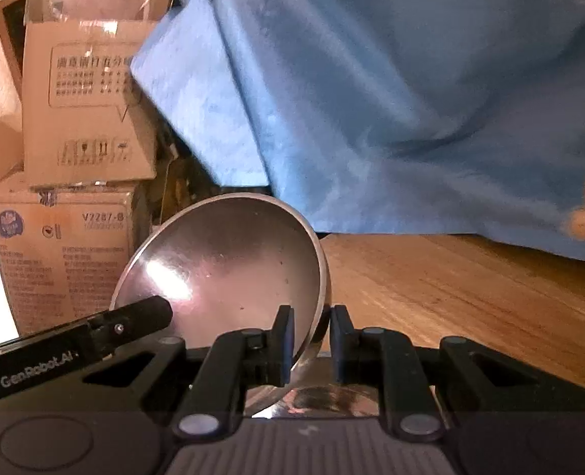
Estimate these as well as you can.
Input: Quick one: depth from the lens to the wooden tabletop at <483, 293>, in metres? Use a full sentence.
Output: The wooden tabletop at <483, 293> is at a depth of 0.294 m.
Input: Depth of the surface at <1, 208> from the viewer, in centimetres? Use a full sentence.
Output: The surface at <1, 208> is at a depth of 36.4 cm.
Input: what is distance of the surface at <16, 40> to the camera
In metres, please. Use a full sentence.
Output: From where the picture was taken, the surface at <16, 40> is about 1.880 m away.
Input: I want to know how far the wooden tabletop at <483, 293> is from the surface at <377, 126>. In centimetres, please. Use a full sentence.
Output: A straight line from the wooden tabletop at <483, 293> to the surface at <377, 126> would be 20.3 cm long.
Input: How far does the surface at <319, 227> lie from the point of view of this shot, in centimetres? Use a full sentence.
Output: In camera coordinates, the surface at <319, 227> has a depth of 44.0 cm.
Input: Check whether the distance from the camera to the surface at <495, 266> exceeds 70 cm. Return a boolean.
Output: False
